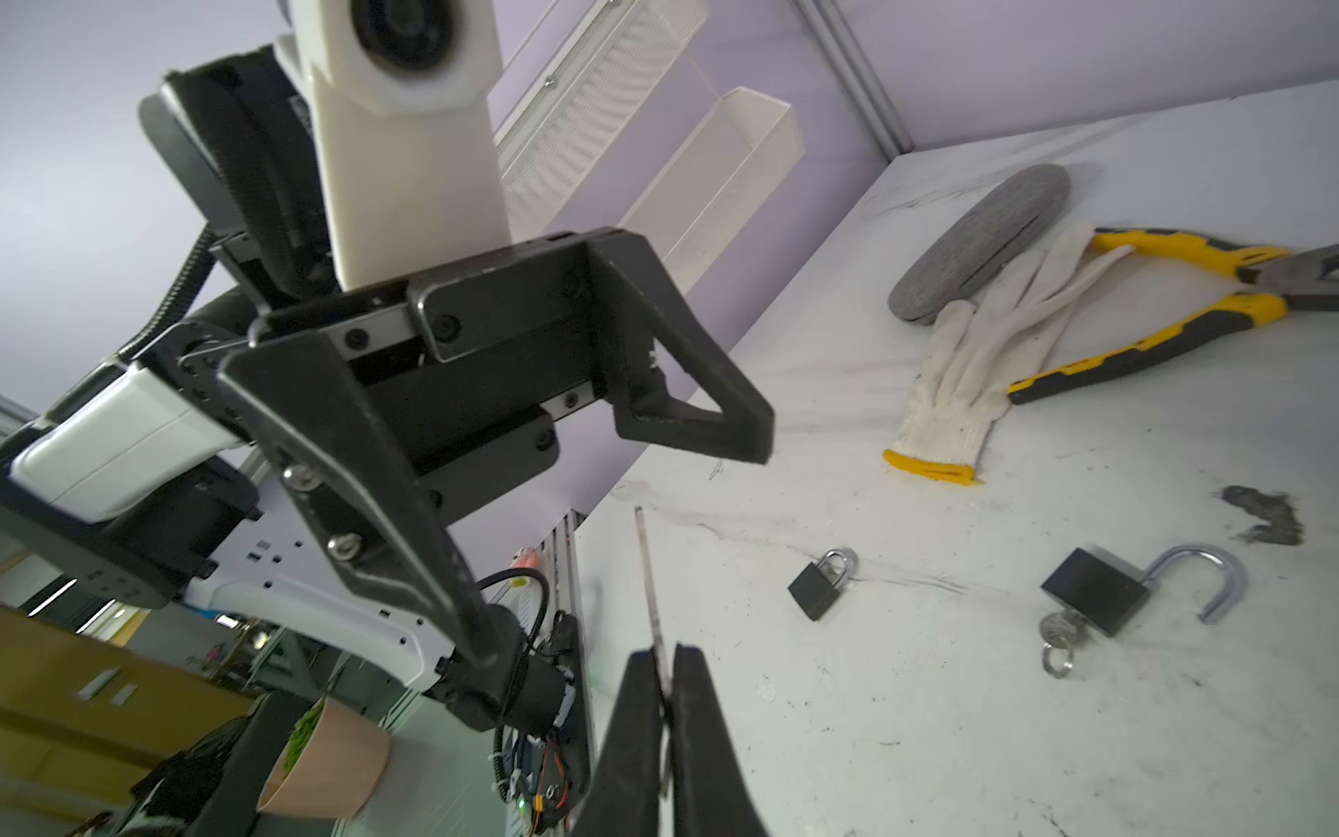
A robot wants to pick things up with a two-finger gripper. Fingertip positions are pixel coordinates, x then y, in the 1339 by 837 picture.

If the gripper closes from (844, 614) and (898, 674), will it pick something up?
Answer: No

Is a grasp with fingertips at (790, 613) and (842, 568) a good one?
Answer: Yes

